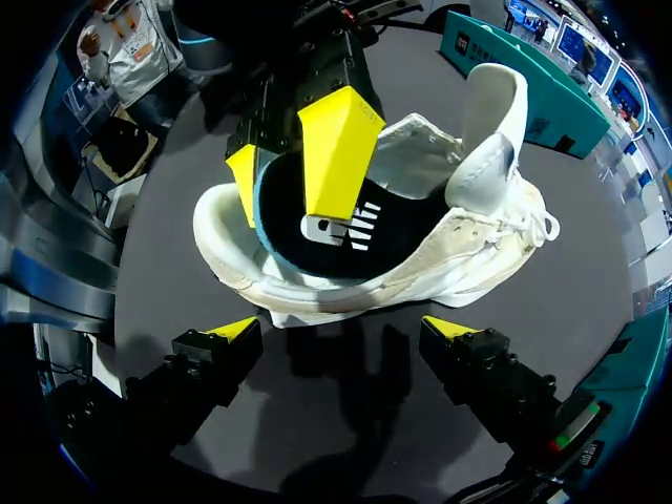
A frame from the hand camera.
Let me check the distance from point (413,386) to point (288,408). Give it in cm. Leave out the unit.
11

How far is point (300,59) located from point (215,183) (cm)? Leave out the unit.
21

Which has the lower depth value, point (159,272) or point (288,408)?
point (288,408)

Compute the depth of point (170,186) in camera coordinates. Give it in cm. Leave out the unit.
24

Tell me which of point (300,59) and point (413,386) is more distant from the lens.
point (413,386)

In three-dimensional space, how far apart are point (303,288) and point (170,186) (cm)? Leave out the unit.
28

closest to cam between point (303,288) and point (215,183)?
point (303,288)

